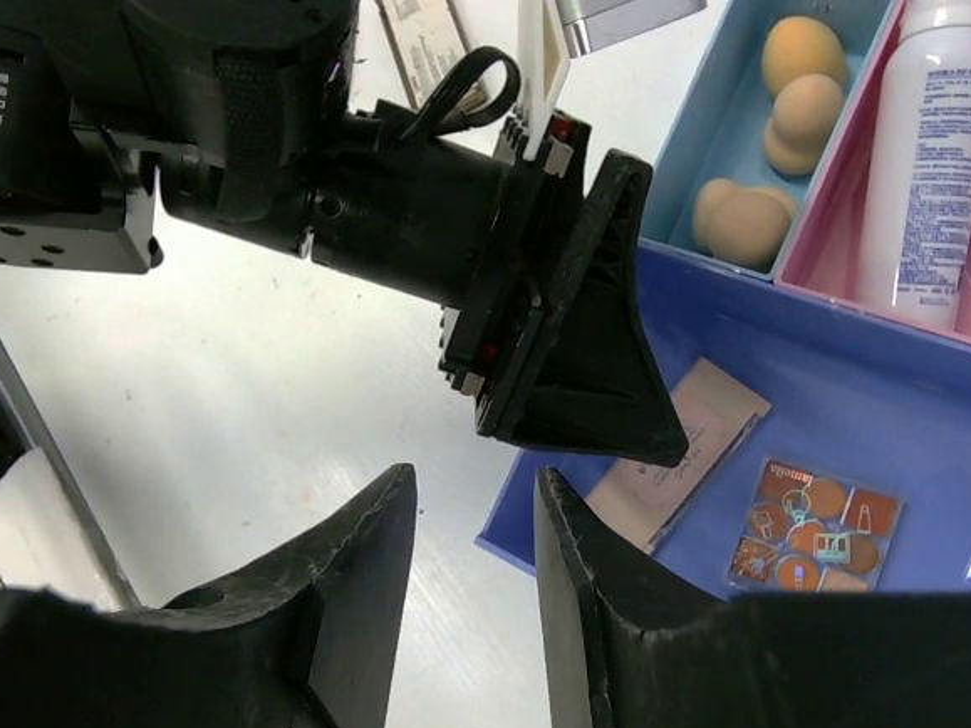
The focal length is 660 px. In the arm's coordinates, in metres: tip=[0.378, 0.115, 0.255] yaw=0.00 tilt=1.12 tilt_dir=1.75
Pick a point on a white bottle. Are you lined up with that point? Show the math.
White bottle: at (939, 84)
Going straight down, the gripper lands at: (635, 520)
Offset right in the picture ≈ 0.148 m
Offset up in the picture ≈ 0.176 m
Picture right, in the arm's axes = (cos(yaw), sin(yaw)) = (cos(0.00), sin(0.00)) = (1.000, 0.000)
Picture up, in the arm's axes = (-sin(yaw), cos(yaw)) = (0.000, 1.000)
Move = offset right · picture right + offset up · picture up = 0.148 · (1.000, 0.000) + 0.176 · (0.000, 1.000) = (0.148, 0.176) m
Target = tip + move = (0.378, 0.115) + (0.148, 0.176) = (0.526, 0.291) m
Distance to move = √(0.148² + 0.176²) = 0.230 m
Lined up (within 0.02 m)? 0.230 ≥ 0.02, so no
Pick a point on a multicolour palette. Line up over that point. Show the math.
Multicolour palette: at (820, 532)
Going straight down, the gripper lands at: (635, 520)
Offset right in the picture ≈ 0.092 m
Offset up in the picture ≈ -0.007 m
Picture right, in the arm's axes = (cos(yaw), sin(yaw)) = (cos(0.00), sin(0.00)) = (1.000, 0.000)
Picture up, in the arm's axes = (-sin(yaw), cos(yaw)) = (0.000, 1.000)
Move = offset right · picture right + offset up · picture up = 0.092 · (1.000, 0.000) + (-0.007) · (0.000, 1.000) = (0.092, -0.007) m
Target = tip + move = (0.378, 0.115) + (0.092, -0.007) = (0.470, 0.108) m
Distance to move = √(0.092² + (-0.007)²) = 0.092 m
Lined up already (within 0.02 m)? 0.092 ≥ 0.02, so no
